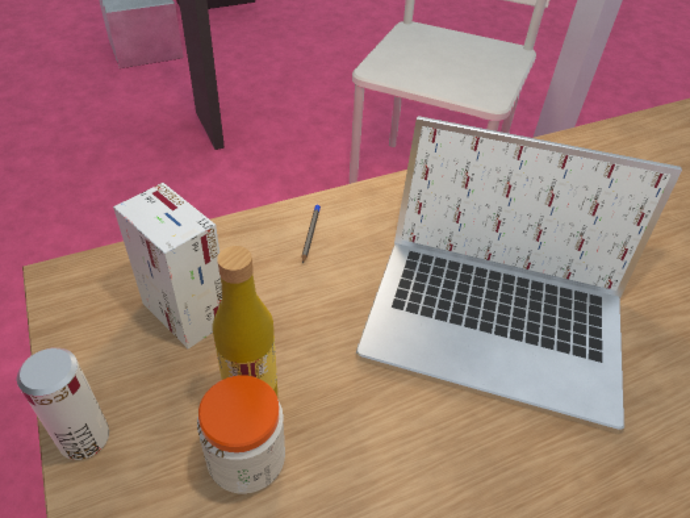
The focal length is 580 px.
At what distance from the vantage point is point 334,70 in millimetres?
2565

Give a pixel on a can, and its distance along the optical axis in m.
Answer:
(63, 402), 0.534 m

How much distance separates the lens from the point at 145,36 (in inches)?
96.43

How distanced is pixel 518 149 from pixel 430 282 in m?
0.20

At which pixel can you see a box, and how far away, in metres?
(172, 260), 0.611 metres

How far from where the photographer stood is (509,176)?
2.451 feet

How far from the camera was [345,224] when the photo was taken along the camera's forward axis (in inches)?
35.08

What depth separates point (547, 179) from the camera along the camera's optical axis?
2.412ft

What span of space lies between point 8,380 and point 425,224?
1152mm

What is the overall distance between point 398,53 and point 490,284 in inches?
43.41

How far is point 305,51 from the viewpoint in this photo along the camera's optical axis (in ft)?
8.78

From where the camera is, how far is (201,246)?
0.63m

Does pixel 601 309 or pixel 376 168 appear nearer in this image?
pixel 601 309

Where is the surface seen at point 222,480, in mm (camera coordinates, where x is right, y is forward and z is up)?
(-121, 575, -219)

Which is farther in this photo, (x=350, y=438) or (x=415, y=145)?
(x=415, y=145)

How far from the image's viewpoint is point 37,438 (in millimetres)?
1300

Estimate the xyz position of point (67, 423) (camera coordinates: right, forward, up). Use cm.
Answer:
(-26.8, 55.6, -15.9)

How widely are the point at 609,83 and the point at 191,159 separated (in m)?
1.82

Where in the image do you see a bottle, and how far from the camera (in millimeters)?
(243, 322), 541 millimeters

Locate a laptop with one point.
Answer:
(515,268)

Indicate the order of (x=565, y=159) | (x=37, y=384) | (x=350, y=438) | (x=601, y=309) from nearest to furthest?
(x=37, y=384) < (x=350, y=438) < (x=565, y=159) < (x=601, y=309)
